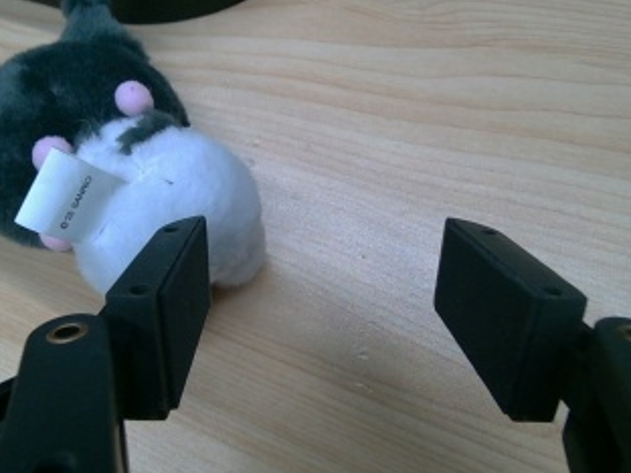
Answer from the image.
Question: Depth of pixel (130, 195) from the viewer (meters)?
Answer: 0.097 meters from the camera.

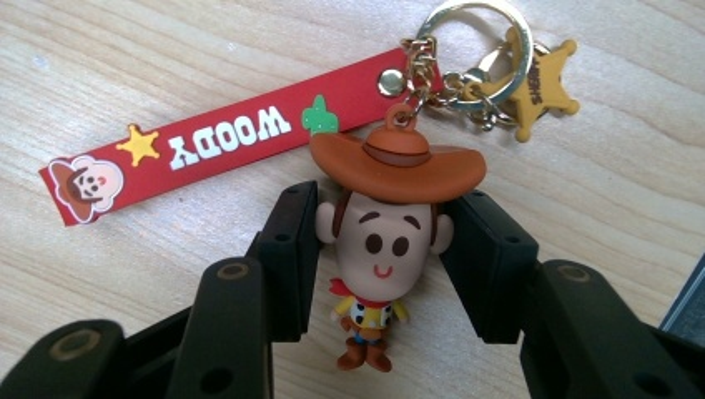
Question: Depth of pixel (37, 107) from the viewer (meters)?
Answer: 0.104 meters from the camera.

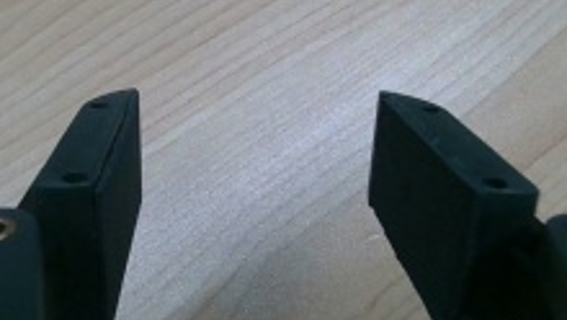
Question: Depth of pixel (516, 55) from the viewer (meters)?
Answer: 0.164 meters from the camera.

